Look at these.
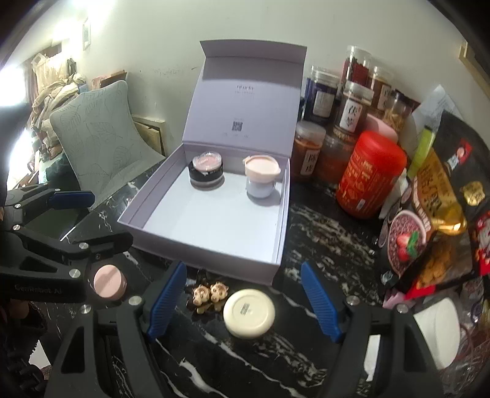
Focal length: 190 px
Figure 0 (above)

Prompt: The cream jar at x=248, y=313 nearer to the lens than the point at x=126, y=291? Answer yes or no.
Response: Yes.

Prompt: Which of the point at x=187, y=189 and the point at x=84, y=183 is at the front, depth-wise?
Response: point at x=187, y=189

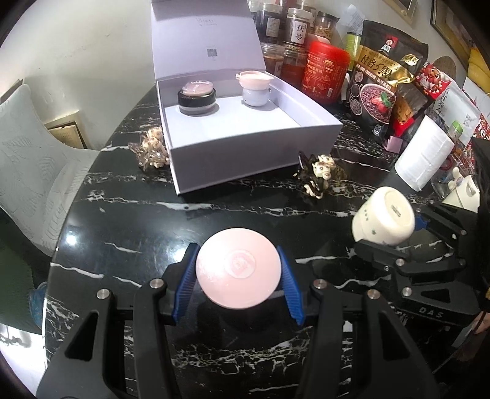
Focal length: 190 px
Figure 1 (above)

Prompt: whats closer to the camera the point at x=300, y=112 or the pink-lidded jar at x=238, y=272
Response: pink-lidded jar at x=238, y=272

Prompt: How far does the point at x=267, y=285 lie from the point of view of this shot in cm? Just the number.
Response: 9.1

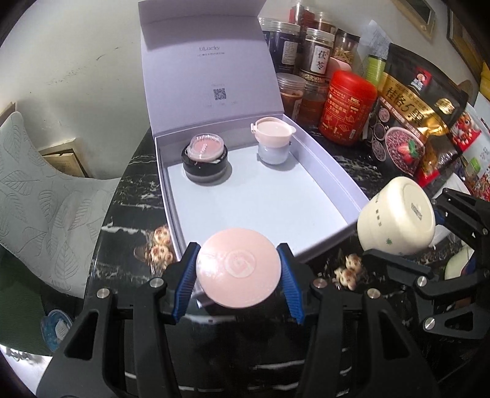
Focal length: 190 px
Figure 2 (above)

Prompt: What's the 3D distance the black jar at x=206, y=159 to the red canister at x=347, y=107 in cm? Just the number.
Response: 28.3

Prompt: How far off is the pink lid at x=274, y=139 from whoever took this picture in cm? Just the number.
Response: 25.3

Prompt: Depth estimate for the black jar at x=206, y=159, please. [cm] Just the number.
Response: 24.4

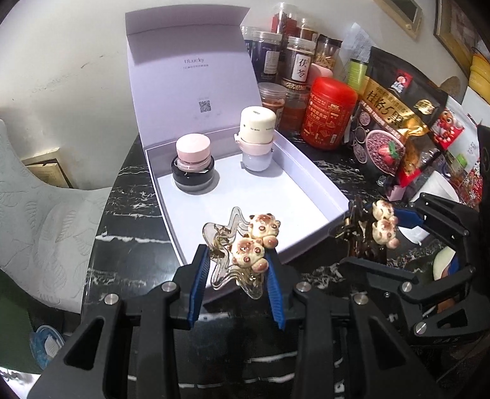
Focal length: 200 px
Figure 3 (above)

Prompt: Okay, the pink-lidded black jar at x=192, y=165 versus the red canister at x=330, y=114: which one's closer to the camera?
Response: pink-lidded black jar

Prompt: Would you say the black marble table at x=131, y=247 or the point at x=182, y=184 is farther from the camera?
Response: point at x=182, y=184

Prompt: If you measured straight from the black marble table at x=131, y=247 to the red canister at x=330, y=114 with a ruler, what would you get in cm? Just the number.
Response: 41.5

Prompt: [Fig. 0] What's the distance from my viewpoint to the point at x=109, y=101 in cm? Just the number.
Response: 61.6

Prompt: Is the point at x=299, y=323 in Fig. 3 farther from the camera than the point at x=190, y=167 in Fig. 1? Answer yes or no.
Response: No.

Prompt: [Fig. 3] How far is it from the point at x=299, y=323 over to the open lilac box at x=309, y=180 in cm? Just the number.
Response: 25.3

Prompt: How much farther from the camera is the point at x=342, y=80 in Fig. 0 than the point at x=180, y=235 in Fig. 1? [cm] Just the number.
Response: 13.3

